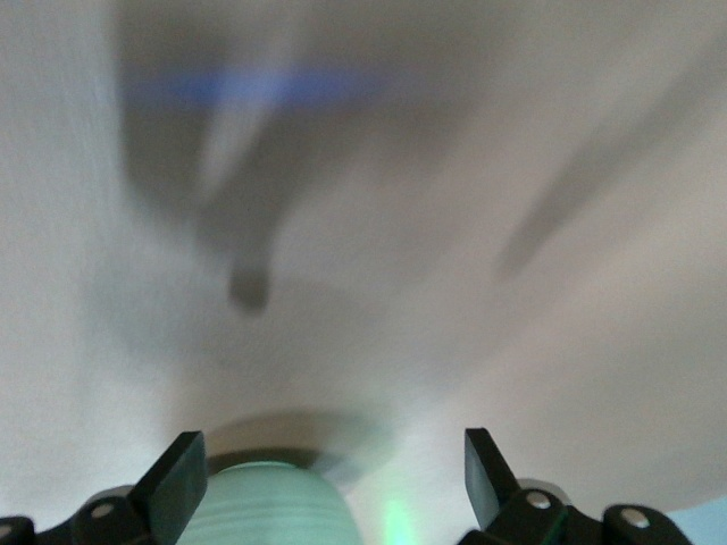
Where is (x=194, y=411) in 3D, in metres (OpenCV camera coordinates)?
(-0.082, 0.066, 0.210)

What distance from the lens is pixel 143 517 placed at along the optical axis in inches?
4.30

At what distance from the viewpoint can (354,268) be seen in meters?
0.152

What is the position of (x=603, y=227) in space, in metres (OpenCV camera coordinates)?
(0.084, -0.016, 0.154)

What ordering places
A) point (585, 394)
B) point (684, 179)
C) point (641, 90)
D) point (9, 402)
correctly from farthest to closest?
point (585, 394) > point (9, 402) > point (684, 179) > point (641, 90)

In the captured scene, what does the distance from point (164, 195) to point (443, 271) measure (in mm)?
95

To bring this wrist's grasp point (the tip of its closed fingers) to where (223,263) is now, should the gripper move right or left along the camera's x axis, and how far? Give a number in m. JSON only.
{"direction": "left", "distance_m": 0.035}

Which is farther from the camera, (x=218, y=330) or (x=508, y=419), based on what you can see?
(x=508, y=419)

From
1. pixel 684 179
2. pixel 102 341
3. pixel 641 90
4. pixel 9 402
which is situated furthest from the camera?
pixel 9 402

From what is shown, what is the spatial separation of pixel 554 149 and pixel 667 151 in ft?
0.123

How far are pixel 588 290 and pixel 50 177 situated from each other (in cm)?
18.9

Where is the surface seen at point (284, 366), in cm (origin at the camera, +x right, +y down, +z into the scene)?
(-3.6, 4.0, 19.2)

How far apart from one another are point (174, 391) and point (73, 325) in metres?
0.056

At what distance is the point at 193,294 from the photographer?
15.1cm

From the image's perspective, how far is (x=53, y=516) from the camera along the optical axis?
11.06 inches

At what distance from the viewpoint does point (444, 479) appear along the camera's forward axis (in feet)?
1.134

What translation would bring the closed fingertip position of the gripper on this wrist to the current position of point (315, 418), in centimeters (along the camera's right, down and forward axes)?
(-1.6, 1.7, 7.0)

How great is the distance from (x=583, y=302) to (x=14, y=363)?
22.8 centimetres

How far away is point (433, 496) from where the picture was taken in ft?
1.237

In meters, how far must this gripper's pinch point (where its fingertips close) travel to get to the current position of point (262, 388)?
0.055

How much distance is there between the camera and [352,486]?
1.066 ft

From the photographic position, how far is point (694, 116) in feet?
0.407

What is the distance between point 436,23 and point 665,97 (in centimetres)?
7.0

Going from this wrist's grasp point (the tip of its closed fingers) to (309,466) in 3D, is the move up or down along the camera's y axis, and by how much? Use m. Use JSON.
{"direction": "down", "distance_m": 0.064}

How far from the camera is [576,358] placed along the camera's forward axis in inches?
8.86

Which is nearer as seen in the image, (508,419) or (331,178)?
(331,178)

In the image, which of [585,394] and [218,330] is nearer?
[218,330]
